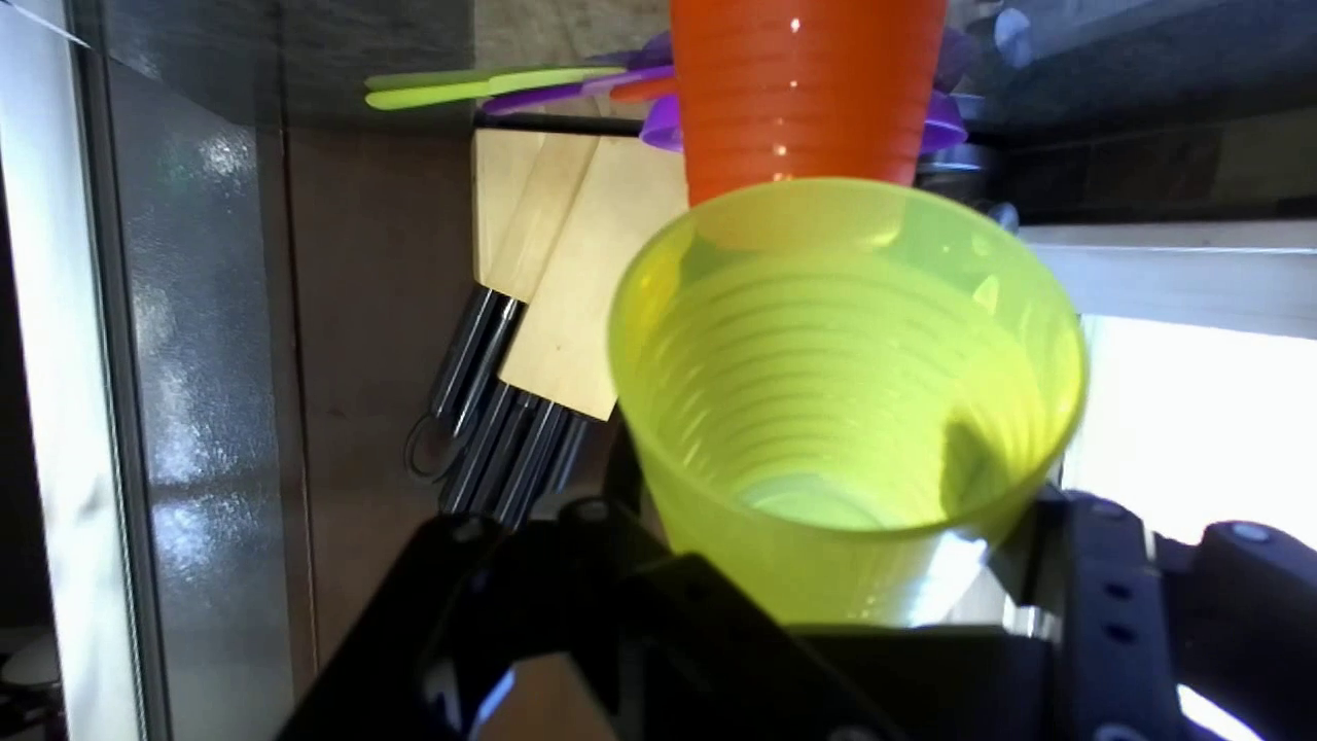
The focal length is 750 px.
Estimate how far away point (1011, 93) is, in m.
0.425
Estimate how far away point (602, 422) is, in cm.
63.4
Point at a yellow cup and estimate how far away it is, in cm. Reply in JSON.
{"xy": [848, 361], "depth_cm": 17.7}
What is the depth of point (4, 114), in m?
0.599
